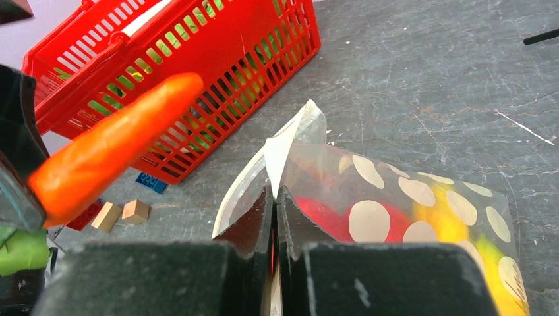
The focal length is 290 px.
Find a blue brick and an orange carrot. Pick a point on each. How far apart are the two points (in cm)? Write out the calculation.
Blue brick: at (157, 184), depth ≈ 51.7 cm
Orange carrot: at (78, 172), depth ≈ 19.2 cm
Difference across the image ≈ 9.1 cm
Depth difference = 51.7 - 19.2 = 32.5 cm
Distance = √(difference across the image² + depth difference²) = √(9.1² + 32.5²) = 33.7 cm
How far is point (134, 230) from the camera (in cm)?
50.2
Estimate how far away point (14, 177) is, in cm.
18.9
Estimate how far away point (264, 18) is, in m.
0.422
